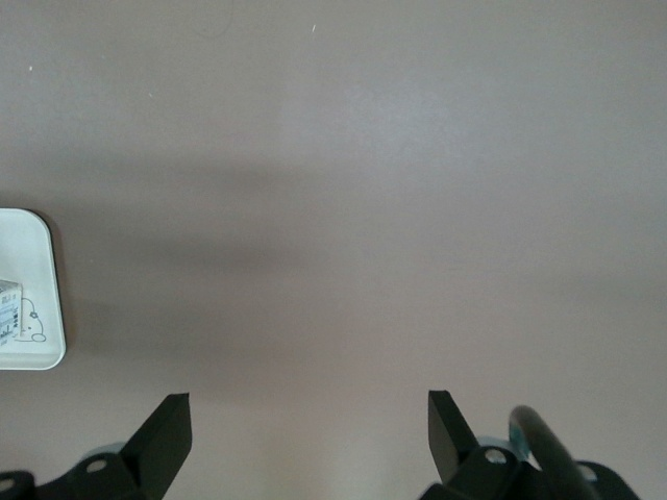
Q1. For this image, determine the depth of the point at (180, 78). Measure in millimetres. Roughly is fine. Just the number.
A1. 460

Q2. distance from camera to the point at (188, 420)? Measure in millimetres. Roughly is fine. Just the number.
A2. 148

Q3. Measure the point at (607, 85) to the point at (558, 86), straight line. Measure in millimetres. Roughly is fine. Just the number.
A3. 58

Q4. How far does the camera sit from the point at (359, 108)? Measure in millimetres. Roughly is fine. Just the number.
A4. 472

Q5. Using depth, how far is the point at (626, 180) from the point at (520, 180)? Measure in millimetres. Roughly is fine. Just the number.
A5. 135

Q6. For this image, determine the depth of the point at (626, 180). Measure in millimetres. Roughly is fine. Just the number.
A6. 499

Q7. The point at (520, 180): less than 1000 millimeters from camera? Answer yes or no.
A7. yes

